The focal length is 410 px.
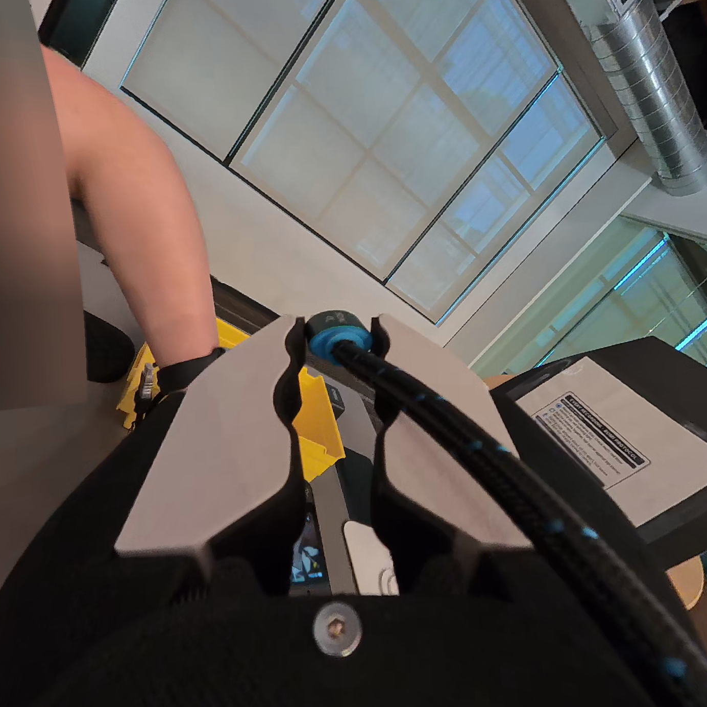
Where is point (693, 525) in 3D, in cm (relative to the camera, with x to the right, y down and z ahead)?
(31.7, 16.0, 39.9)

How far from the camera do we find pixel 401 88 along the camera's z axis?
2.83m

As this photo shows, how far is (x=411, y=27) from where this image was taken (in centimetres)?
265.2

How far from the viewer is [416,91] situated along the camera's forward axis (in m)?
2.86

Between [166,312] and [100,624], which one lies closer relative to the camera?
[100,624]

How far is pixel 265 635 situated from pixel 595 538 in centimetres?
4.7

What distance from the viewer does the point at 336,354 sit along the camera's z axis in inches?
4.48

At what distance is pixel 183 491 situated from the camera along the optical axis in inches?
2.82

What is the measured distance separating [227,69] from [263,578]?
304.5 cm

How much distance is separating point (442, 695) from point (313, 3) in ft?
10.69

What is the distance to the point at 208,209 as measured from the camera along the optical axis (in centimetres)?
281.2

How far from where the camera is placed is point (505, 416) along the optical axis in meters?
0.09

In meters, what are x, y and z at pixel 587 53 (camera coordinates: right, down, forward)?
(1.663, -2.150, 2.927)

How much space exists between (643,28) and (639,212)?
1.34m

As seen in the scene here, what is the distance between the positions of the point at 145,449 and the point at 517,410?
3.05 inches

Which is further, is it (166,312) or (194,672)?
(166,312)

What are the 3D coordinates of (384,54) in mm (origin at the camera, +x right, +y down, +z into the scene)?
(199, -1996, 2691)

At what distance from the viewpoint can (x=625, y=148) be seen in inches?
134.00

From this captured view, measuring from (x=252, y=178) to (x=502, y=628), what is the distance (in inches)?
124.51

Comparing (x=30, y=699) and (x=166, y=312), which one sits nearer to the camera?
(x=30, y=699)

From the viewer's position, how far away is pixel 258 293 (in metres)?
3.23
